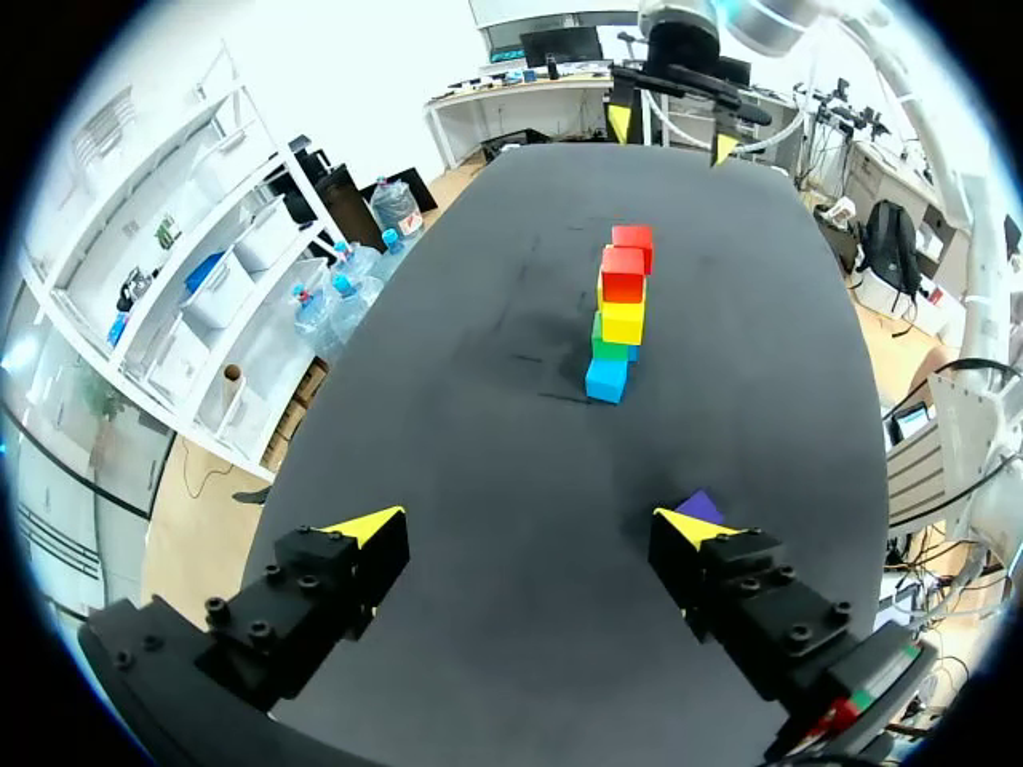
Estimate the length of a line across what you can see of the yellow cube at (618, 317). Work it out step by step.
Real span ≈ 3.1 cm
Opposite edges: (601, 317), (643, 317)
Apparent span = 643 − 601 = 42 px
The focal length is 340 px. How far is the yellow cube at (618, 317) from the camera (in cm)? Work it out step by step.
Distance from the camera = focal length × real span ÷ apparent span = 340 × 3.1 ÷ 42 = 25.1 cm
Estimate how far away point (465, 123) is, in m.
2.397
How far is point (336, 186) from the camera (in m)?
1.337
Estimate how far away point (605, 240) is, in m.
0.417
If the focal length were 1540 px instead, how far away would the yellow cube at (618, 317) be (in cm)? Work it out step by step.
Distance from the camera = focal length × real span ÷ apparent span = 1540 × 3.1 ÷ 42 = 113.7 cm
